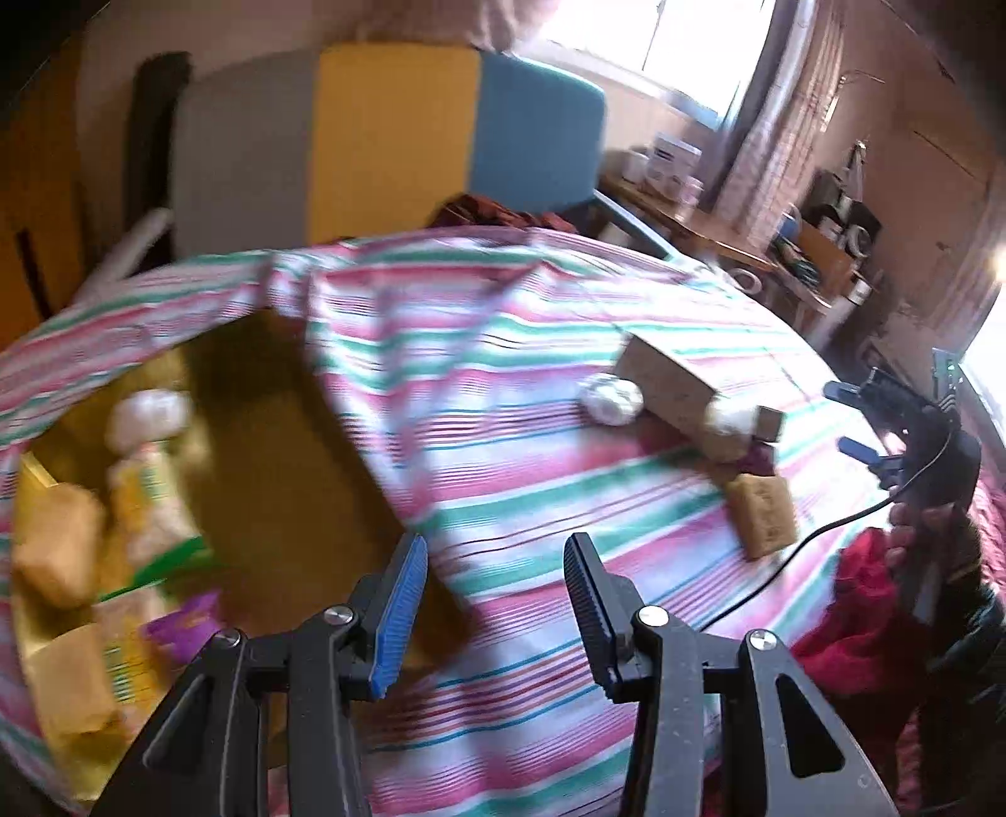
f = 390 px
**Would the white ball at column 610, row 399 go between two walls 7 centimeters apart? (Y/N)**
Y

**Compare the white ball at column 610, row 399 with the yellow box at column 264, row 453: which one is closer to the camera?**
yellow box

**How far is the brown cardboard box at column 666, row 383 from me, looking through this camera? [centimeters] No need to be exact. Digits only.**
32

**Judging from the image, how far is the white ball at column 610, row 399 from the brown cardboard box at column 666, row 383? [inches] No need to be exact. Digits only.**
3

